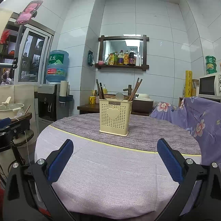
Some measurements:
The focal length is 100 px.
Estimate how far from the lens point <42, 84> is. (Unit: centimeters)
99.7
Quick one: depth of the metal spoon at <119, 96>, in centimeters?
41.3
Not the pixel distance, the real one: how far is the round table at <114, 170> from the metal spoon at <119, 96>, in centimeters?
27.5
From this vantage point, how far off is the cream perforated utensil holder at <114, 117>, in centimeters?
44.5
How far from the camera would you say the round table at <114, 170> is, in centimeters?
23.5
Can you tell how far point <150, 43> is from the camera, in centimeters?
122.7
